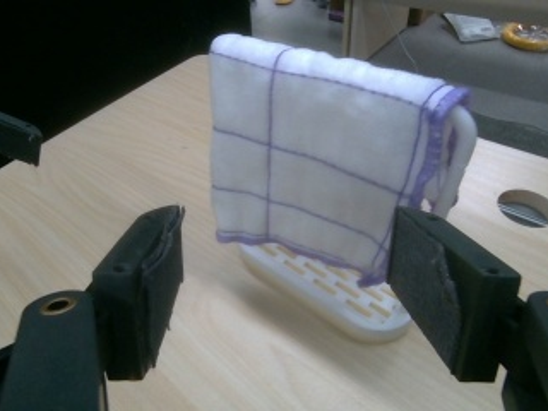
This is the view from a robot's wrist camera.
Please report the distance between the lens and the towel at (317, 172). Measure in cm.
Somewhere near 21.4 cm.
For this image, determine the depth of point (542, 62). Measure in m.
Approximately 1.674 m.
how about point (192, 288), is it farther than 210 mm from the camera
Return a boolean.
true
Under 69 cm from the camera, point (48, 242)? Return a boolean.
true
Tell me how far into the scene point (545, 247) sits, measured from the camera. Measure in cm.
Close to 33.7 cm.
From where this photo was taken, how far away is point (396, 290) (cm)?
Point (396, 290) sits about 10.3 cm away.
